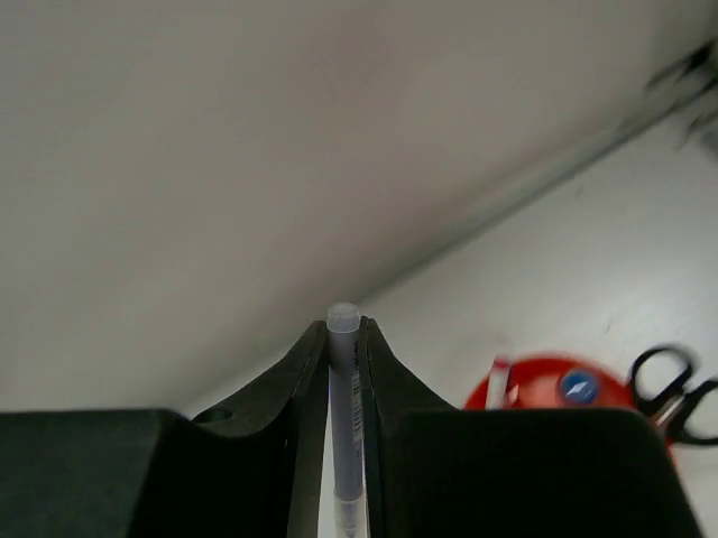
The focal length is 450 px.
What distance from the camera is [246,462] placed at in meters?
0.047

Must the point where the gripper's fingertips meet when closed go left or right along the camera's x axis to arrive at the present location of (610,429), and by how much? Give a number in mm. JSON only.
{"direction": "right", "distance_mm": 24}

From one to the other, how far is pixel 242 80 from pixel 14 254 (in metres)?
0.216

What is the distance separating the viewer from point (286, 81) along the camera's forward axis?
29.6cm

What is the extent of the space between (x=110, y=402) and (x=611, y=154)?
2.171 feet

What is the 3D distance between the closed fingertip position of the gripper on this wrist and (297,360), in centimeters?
4.5

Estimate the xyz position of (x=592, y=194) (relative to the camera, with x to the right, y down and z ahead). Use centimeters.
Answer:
(24.2, -8.2, 46.1)

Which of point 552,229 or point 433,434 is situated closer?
point 433,434

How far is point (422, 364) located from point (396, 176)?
8.10 inches

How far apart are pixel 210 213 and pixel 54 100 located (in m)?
0.135

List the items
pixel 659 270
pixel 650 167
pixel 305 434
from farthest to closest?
pixel 650 167, pixel 659 270, pixel 305 434

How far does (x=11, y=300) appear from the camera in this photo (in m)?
0.360

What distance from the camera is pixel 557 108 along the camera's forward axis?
16.68 inches

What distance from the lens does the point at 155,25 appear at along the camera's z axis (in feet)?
0.788

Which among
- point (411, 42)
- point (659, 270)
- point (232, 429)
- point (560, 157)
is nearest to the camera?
point (232, 429)

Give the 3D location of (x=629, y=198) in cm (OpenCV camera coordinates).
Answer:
(27.0, -7.4, 44.2)

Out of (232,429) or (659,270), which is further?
(659,270)

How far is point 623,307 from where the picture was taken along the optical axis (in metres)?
0.414

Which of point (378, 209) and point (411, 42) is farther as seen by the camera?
point (378, 209)

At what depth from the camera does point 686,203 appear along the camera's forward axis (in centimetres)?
41.8

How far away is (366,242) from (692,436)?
0.339 m

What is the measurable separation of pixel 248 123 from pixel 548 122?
297 mm

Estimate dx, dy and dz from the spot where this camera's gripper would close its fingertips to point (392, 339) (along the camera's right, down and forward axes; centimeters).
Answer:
(4.1, 5.8, 36.2)

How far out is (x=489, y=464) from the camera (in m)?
0.031

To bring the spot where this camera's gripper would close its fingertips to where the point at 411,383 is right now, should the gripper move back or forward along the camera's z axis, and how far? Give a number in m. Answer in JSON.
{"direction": "back", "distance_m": 0.058}

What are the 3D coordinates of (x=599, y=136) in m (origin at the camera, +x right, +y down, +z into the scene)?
(0.261, -0.149, 0.481)

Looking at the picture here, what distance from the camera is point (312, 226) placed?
43.1 cm
